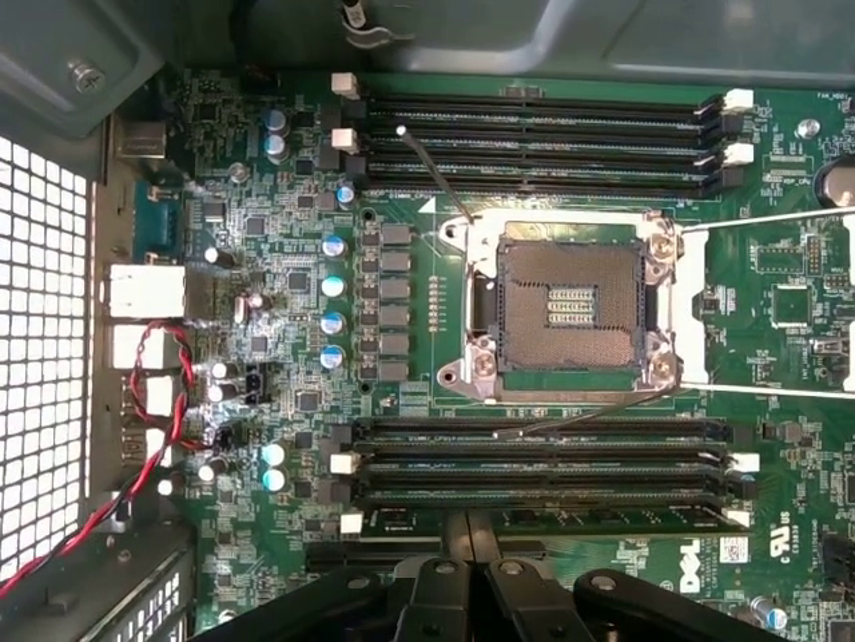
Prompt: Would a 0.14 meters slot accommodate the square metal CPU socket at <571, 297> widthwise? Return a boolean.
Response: true

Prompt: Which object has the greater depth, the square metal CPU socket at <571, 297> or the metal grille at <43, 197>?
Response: the square metal CPU socket

